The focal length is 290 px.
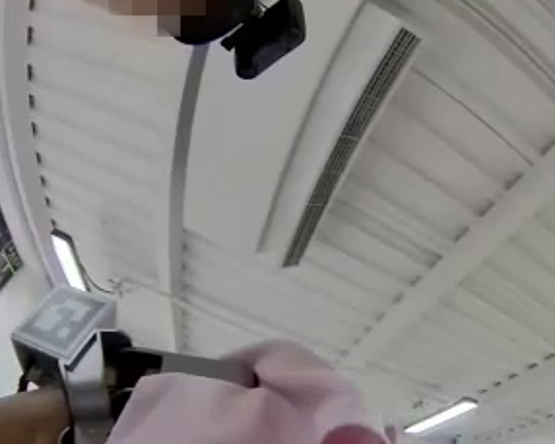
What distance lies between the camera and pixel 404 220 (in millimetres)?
1746

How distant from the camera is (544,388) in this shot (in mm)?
2026

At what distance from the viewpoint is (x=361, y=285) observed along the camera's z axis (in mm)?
2165

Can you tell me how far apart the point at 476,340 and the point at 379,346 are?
943 millimetres

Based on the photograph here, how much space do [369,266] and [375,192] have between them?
23.37 inches

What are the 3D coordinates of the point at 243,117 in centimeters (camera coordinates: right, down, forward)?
(-16.4, -47.0, 143.6)

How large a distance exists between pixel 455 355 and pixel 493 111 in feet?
7.28

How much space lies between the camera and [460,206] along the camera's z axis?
1.55 meters

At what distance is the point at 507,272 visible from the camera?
1599 mm

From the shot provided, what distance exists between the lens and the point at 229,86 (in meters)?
1.38

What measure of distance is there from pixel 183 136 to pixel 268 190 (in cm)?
67.0

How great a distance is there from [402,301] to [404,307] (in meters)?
0.06

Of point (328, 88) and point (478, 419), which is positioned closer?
point (328, 88)

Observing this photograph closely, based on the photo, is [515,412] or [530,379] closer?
[530,379]

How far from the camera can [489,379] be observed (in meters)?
2.25

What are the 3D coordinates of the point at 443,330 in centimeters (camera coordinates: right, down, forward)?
(139.5, 89.3, 211.6)

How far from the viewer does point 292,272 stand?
2.34 metres

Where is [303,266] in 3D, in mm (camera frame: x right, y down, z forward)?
(189, 332, 2267)

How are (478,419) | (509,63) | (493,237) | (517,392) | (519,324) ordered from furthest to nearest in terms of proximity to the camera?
(478,419)
(517,392)
(519,324)
(493,237)
(509,63)

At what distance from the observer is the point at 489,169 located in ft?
4.50

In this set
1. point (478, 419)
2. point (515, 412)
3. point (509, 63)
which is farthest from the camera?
point (478, 419)

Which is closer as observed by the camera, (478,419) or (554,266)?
(554,266)

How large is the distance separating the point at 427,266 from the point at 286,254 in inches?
38.59
